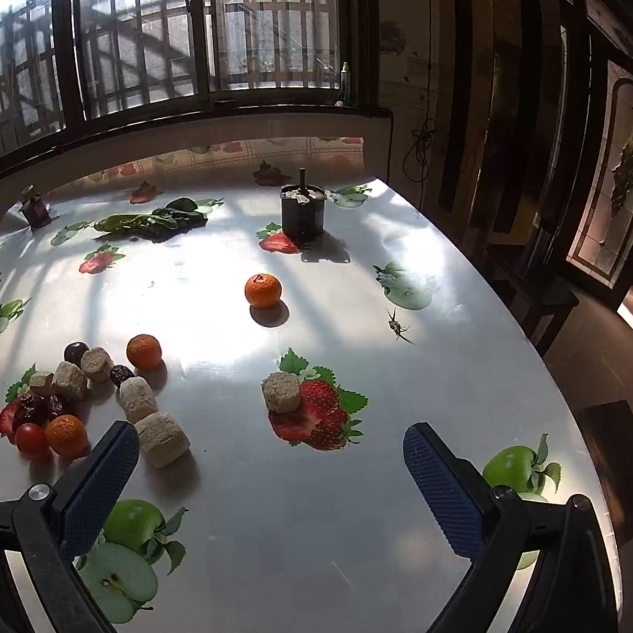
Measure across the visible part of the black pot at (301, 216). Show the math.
Physical span ~ 5.7 cm
Edges: (281, 209), (324, 207)
Span in the image = sqrt((324 - 281)**2 + (209 - 207)**2) = 43 px
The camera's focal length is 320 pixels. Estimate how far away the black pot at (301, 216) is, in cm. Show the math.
Distance = focal length * physical span / span in the image = 320 * 5.7 / 43 = 42.4 cm
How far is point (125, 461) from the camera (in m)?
0.096
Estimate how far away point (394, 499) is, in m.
0.176
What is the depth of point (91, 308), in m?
0.333
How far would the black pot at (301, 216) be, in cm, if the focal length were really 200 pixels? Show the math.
Distance = focal length * physical span / span in the image = 200 * 5.7 / 43 = 26.5 cm
